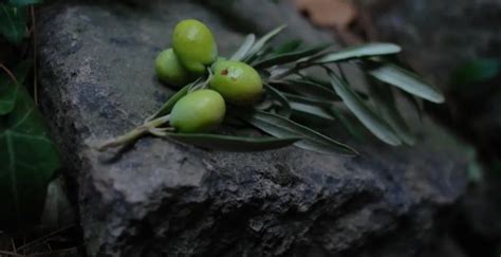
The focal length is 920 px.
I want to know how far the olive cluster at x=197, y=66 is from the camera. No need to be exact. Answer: 37 cm from the camera.
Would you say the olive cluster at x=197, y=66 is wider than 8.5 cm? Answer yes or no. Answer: No
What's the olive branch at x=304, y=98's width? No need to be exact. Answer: Maybe 6 cm.
